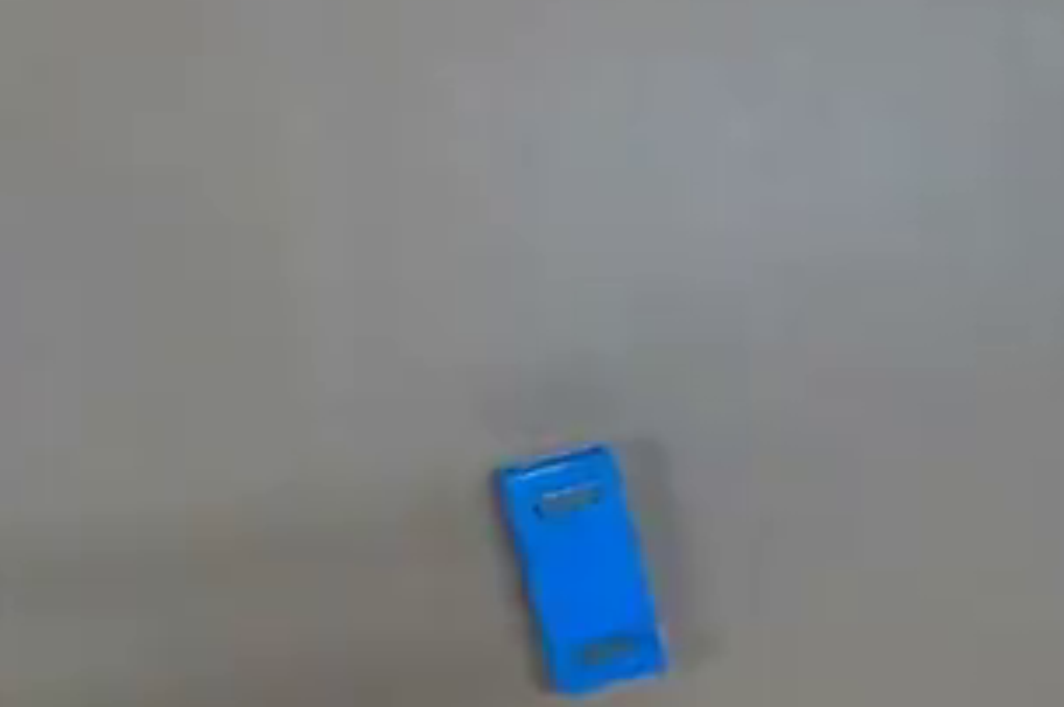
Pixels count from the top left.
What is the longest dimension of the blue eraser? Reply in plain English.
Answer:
A ruler laid along the blue eraser would read about 0.111 metres.
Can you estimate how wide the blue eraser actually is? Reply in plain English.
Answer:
The width of the blue eraser is 0.056 metres.
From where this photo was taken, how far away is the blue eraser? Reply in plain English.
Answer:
Seen from the camera, the blue eraser lies at a depth of 0.623 metres.
